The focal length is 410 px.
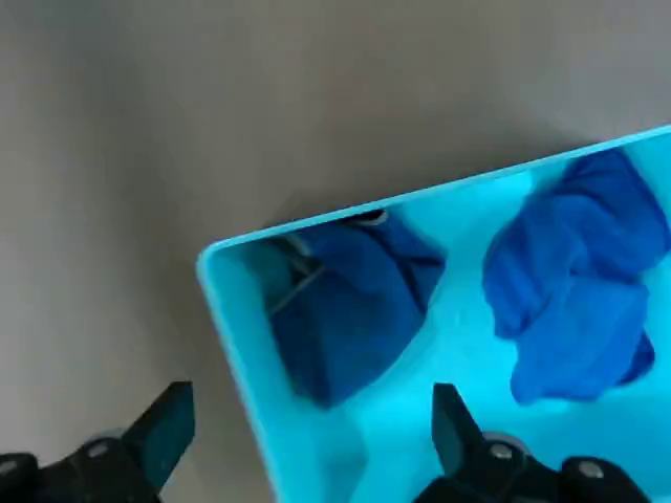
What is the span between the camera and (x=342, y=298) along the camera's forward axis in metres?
0.292

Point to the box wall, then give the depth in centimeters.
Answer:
[243, 357], 23.5 centimeters

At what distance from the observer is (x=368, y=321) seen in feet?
0.966

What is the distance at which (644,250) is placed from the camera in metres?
0.290

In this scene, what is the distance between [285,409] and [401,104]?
236 millimetres

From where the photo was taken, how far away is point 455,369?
34.2 cm

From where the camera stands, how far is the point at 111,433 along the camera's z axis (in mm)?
346

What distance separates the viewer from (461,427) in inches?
4.28

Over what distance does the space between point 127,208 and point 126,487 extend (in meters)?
0.277

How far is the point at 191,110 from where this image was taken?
0.300 meters

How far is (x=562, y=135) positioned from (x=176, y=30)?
0.978 feet

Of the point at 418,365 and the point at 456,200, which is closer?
the point at 456,200

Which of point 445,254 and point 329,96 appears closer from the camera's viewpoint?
point 329,96

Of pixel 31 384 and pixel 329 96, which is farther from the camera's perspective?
pixel 31 384

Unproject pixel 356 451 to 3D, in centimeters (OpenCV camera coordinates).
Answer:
(1.7, 16.6, 34.6)

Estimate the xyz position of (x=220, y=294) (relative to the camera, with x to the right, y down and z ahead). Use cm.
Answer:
(-6.5, 2.1, 22.6)

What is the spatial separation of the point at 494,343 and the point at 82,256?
1.116 ft

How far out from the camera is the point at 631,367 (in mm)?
310
